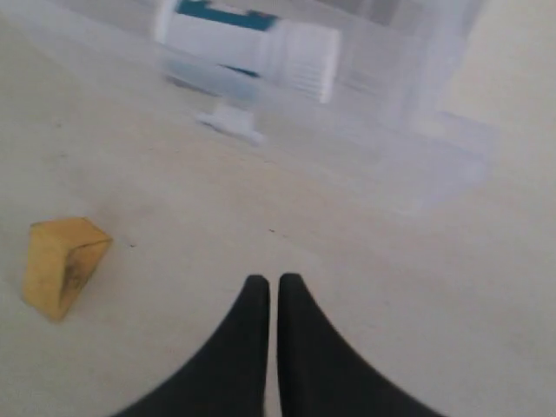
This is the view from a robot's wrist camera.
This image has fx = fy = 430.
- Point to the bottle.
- [253, 42]
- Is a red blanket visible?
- No.
